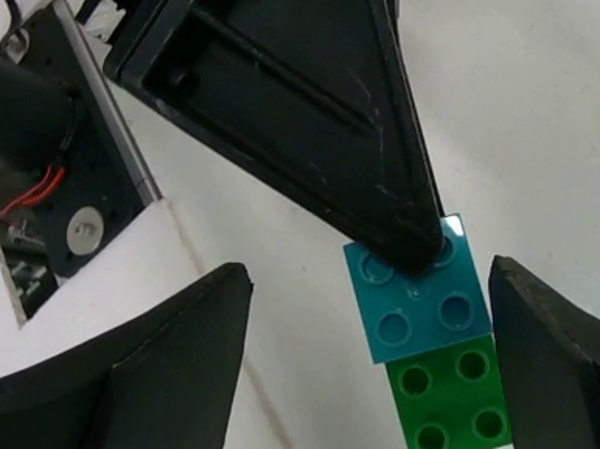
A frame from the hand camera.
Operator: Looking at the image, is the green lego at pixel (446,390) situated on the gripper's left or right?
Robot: right
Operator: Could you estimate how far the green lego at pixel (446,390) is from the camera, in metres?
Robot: about 0.153 metres
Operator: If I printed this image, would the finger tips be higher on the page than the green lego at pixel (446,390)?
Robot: yes
